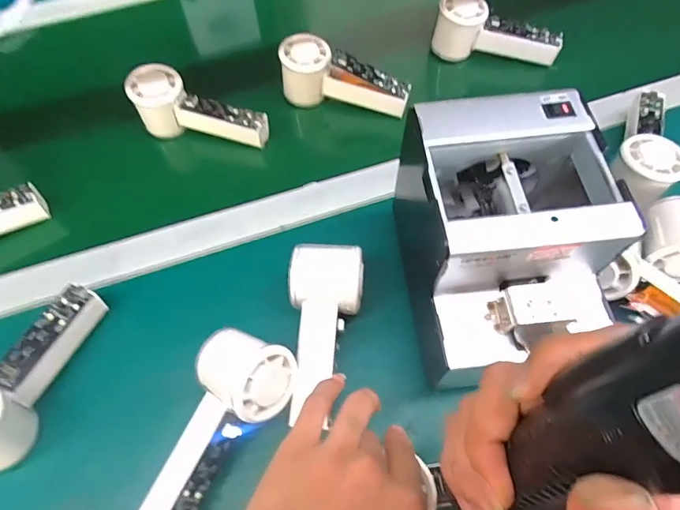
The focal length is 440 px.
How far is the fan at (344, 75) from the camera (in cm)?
50.7
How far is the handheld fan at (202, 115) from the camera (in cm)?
48.6
